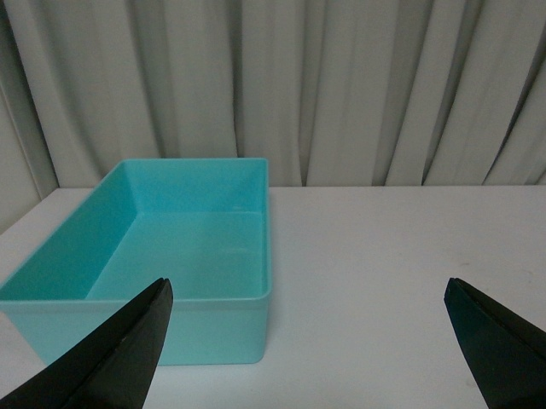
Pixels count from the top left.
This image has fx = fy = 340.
At which pixel can you see a teal bin, and how far away, in inches?
=> column 212, row 328, 11.9 inches
